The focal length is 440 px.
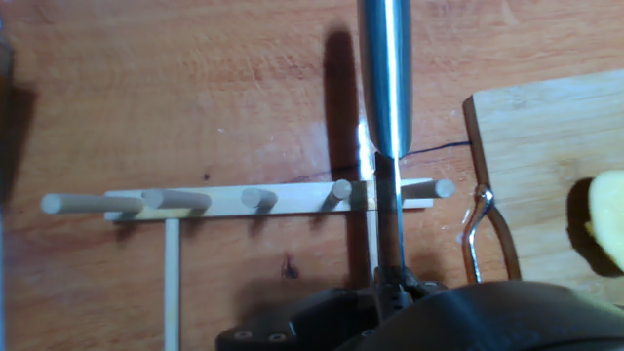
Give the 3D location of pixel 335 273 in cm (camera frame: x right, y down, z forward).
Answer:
(1.2, 6.5, 29.8)

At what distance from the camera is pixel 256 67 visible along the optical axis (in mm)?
313

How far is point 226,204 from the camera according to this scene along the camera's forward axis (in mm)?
282

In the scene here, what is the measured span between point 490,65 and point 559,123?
61 millimetres

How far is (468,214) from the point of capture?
0.303 metres

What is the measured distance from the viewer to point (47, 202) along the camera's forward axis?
18.8 cm

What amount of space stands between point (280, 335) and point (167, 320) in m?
0.195

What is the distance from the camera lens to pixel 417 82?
0.313m

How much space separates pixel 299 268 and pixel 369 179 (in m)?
0.077

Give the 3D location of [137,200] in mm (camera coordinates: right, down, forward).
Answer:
(-110, 14, 271)

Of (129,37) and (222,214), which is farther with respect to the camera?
(129,37)

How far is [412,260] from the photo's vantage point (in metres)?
0.300

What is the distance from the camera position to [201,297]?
29.6 cm

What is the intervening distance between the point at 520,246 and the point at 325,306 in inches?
7.72

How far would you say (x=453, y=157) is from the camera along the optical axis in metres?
0.307

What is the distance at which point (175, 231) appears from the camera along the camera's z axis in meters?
0.287

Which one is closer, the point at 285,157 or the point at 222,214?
the point at 222,214

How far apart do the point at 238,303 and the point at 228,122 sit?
0.124 m

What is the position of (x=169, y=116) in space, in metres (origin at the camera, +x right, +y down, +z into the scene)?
(-0.104, -0.042, 0.309)

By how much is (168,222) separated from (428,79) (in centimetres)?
20.3
